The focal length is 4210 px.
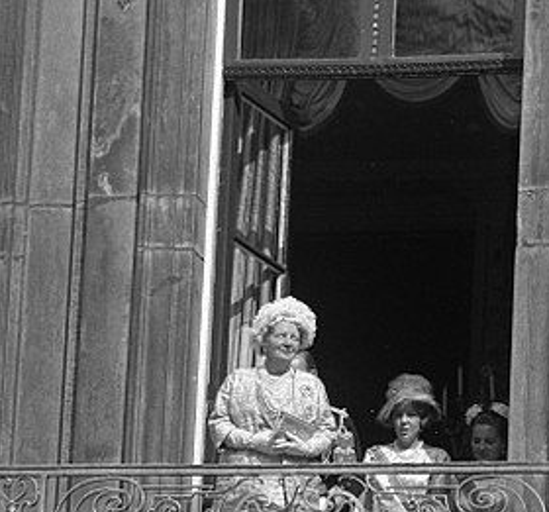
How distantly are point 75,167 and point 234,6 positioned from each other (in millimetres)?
1042

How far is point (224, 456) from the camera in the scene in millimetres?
17756

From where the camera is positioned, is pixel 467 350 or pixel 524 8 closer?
pixel 524 8

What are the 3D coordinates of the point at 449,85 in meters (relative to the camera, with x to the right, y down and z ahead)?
(0.77, -0.75, 18.58)

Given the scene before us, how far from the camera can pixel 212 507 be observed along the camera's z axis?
17347 millimetres

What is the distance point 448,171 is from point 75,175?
3681mm

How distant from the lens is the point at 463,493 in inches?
677

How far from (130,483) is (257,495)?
0.60m

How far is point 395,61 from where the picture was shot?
18.5m

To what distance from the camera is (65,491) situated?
17.7 metres

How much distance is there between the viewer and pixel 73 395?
1813cm

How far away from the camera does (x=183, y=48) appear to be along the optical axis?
1848 cm

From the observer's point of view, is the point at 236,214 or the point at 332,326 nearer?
the point at 236,214

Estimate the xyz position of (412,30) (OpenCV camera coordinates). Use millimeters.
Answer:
(610, -994, 18579)

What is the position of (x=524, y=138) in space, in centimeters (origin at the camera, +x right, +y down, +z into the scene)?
(107, -50, 1808)

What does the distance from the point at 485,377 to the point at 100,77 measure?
3346 millimetres

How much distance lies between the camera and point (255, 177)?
61.7 feet

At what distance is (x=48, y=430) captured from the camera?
18097mm

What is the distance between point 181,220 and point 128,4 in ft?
3.34

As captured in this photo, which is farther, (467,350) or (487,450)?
(467,350)

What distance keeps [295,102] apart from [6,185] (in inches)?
54.7
